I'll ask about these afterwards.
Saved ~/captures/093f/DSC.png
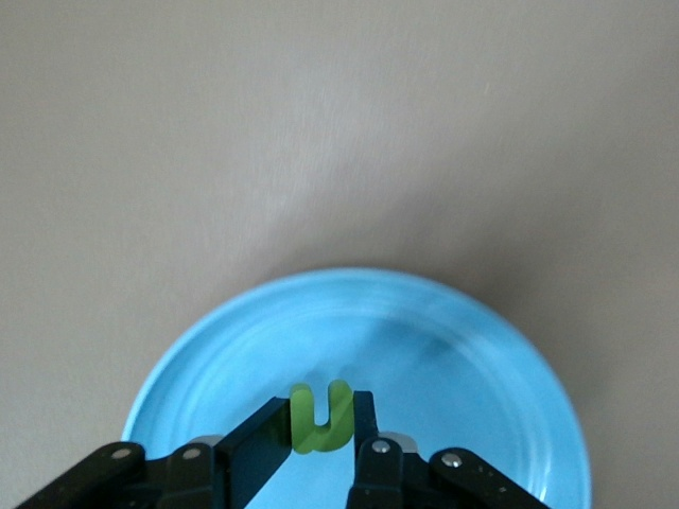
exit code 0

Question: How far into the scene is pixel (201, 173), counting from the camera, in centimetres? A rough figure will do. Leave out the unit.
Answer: 18

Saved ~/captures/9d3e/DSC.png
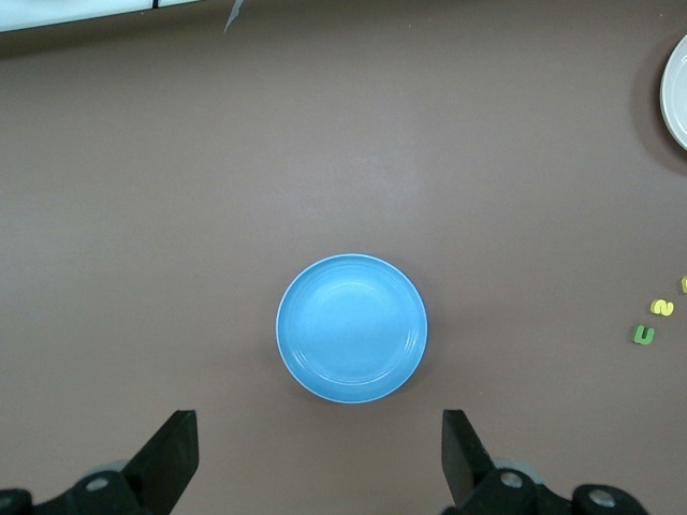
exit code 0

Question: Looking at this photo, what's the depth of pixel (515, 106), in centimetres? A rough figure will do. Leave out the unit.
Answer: 55

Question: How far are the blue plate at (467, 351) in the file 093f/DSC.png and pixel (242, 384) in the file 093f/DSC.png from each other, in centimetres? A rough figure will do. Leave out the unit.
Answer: 10

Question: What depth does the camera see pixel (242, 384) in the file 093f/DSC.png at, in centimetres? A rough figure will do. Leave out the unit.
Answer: 18

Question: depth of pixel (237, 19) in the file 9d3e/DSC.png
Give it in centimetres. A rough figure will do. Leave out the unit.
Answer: 55

